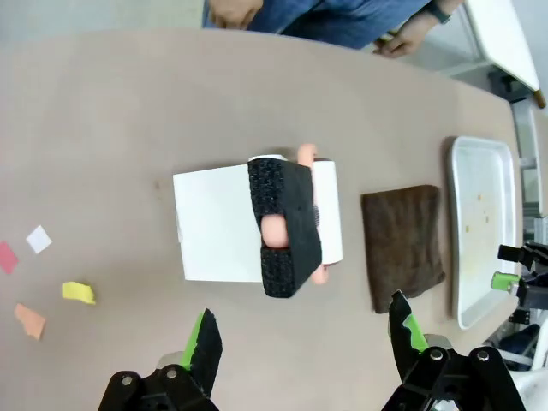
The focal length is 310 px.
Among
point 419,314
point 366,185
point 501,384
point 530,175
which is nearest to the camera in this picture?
point 501,384

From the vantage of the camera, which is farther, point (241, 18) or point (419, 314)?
point (419, 314)

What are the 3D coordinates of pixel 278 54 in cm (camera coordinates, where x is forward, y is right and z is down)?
(33.7, 0.6, -18.5)

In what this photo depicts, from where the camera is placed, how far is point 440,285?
483 mm

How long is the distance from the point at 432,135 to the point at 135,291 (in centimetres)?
49.5

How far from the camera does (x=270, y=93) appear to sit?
0.332 meters

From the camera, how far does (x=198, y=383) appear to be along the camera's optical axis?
92 millimetres

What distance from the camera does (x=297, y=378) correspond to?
1.150 ft

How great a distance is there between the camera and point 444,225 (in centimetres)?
48.4

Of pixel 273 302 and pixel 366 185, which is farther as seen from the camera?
pixel 366 185

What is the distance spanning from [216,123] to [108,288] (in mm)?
194

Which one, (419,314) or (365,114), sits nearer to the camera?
(365,114)

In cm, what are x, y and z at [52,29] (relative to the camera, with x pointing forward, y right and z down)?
(84.2, -87.0, -71.1)

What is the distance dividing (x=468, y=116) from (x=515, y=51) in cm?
70.8

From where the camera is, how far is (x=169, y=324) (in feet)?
0.929

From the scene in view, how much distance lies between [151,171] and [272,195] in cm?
15.7

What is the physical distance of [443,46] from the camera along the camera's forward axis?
157.3cm

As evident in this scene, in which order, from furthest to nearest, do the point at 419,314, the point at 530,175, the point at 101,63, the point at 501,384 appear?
the point at 530,175
the point at 419,314
the point at 101,63
the point at 501,384

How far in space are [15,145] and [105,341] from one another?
206mm

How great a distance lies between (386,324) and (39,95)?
0.519 metres

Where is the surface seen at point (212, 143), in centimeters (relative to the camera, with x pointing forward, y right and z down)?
(30.3, -6.1, -6.7)

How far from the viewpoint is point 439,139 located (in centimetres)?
48.0

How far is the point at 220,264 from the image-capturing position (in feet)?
0.891
